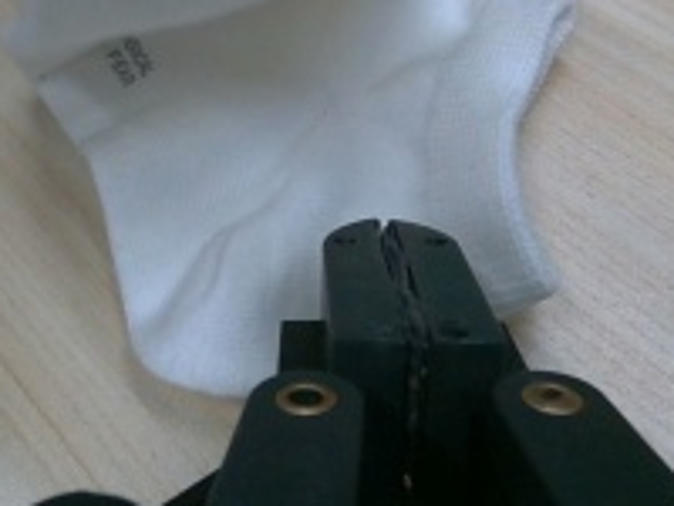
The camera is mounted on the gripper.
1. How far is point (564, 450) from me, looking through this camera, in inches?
That's 2.4 in.
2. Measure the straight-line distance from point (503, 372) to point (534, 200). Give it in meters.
Just about 0.051 m.
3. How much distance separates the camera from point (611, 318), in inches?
Close to 4.5 in.
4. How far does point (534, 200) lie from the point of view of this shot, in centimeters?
Roughly 11.8 cm.
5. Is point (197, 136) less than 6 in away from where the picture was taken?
Yes.
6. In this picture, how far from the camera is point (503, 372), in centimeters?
7.3 cm, roughly.
